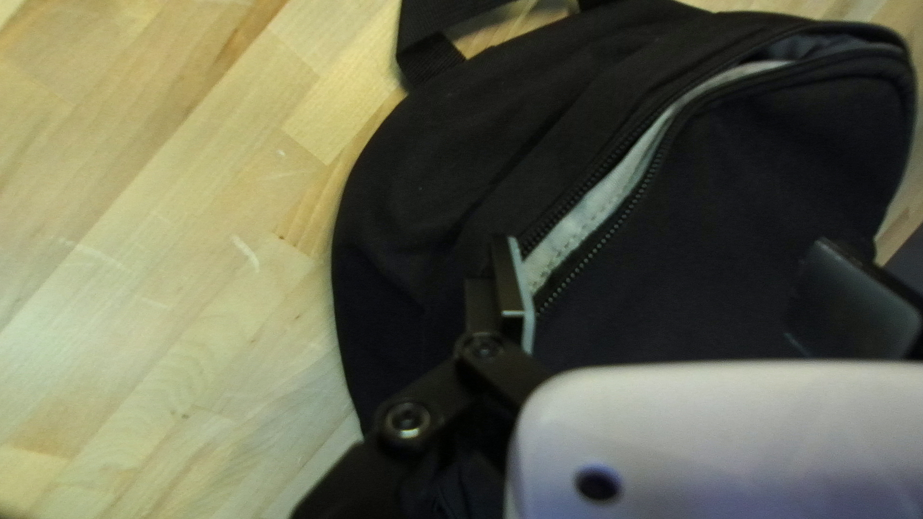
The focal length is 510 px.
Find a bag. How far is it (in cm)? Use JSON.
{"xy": [674, 206], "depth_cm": 22.2}
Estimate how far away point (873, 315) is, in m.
0.122
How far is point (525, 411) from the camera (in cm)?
7.7
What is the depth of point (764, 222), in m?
0.239
